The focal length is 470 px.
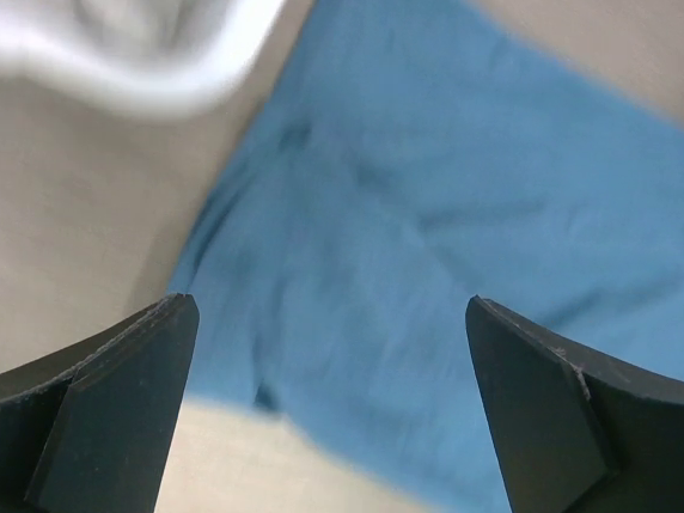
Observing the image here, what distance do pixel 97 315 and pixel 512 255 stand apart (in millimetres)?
257

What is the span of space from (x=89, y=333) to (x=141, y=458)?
0.523 feet

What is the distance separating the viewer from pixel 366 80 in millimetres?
278

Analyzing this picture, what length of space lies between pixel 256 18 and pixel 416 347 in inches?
8.62

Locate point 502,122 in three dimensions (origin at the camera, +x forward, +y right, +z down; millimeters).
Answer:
(306, 106, -88)

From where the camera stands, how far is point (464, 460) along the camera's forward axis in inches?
12.58

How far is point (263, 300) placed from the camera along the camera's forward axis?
271mm

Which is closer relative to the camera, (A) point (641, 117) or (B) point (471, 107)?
(B) point (471, 107)

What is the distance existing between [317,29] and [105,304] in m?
0.192

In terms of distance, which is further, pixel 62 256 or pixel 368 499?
pixel 368 499

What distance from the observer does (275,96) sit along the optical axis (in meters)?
0.264

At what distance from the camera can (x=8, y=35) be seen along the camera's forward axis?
0.217 meters

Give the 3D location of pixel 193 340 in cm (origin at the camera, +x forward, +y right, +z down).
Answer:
(14.7, -4.7, 2.6)

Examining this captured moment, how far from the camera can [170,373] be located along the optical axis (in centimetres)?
12.6

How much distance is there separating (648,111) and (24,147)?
1.341 feet

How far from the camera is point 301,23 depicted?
0.266 m

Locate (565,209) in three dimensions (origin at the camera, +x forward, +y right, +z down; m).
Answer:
(0.328, 0.157, -0.033)

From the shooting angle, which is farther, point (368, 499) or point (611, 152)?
point (611, 152)

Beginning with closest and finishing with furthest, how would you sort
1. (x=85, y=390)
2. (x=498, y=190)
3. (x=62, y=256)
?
(x=85, y=390) < (x=62, y=256) < (x=498, y=190)

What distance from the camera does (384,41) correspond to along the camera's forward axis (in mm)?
279

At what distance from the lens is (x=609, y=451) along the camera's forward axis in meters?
0.074

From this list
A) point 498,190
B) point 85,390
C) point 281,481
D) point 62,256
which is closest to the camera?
point 85,390

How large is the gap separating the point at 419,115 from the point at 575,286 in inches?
6.73
